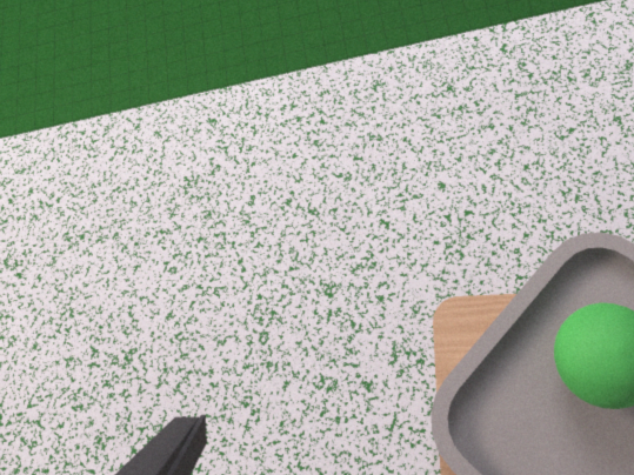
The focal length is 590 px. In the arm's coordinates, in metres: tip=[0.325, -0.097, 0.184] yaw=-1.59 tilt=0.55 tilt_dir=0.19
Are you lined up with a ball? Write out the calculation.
Ball: at (609, 355)
Going straight down, the gripper lands at: (436, 425)
Error right in the picture ≈ 0.062 m
Error up in the picture ≈ 0.026 m
Picture right, in the arm's axes = (cos(yaw), sin(yaw)) = (cos(-1.59), sin(-1.59)) = (-0.019, -1.000)
Picture up, in the arm's axes = (-sin(yaw), cos(yaw)) = (1.000, -0.019)
Move = error right × picture right + error up × picture up = 0.062 × (-0.019, -1.000) + 0.026 × (1.000, -0.019) = (0.025, -0.062) m
Goal = tip + move = (0.325, -0.097) + (0.025, -0.062) = (0.350, -0.159) m
Length of the move = √(0.025² + (-0.062)²) = 0.067 m
Lined up (within 0.02 m)? 0.067 ≥ 0.02, so no
